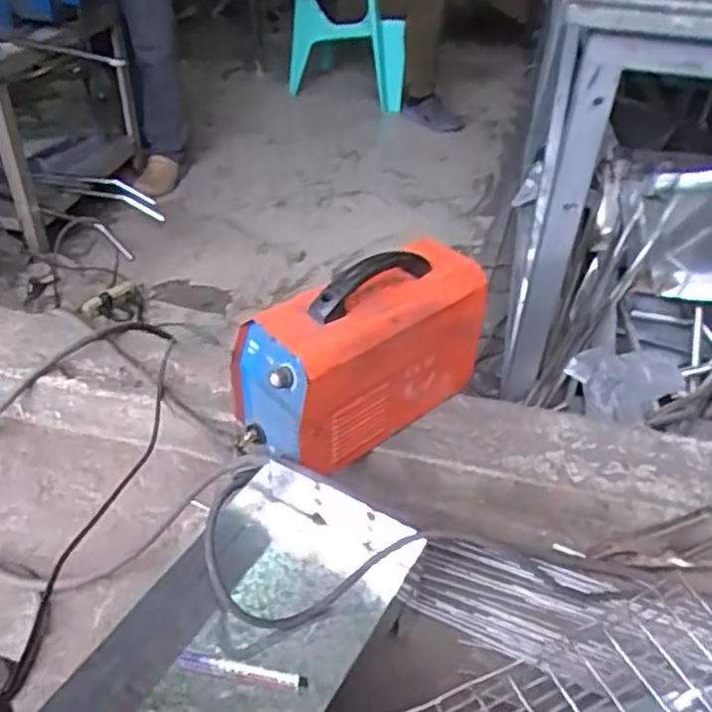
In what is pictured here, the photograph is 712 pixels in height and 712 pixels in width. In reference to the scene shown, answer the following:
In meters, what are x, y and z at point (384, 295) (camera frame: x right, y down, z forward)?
(0.035, -0.075, 0.858)

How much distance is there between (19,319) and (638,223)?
126.7cm

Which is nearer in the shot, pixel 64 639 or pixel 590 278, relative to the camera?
pixel 64 639

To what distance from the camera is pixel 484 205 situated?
2.412 metres

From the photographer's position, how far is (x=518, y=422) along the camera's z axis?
97.8cm

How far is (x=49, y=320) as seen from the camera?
43.51 inches

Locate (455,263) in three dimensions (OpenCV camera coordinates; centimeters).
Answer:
(13.2, -12.3, 91.4)

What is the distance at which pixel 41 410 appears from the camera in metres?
1.059

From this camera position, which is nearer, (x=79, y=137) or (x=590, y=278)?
(x=590, y=278)

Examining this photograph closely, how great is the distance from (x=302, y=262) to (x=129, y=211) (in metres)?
0.537

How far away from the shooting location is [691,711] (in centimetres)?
64.7

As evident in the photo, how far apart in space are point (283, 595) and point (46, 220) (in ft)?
4.866

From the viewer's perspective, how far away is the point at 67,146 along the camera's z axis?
2.054m

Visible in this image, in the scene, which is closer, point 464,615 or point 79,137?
point 464,615

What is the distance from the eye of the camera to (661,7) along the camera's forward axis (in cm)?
88.0

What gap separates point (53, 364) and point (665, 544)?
902 millimetres

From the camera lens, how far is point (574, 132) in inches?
38.93

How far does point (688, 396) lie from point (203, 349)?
0.885m

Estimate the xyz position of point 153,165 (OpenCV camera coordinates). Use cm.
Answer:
(-68.5, -64.5, 233.4)

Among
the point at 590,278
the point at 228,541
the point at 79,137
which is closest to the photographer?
the point at 228,541

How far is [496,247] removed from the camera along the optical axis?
2141 millimetres

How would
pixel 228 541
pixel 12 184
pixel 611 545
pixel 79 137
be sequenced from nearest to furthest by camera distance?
1. pixel 228 541
2. pixel 611 545
3. pixel 12 184
4. pixel 79 137

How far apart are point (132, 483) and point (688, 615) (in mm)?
766
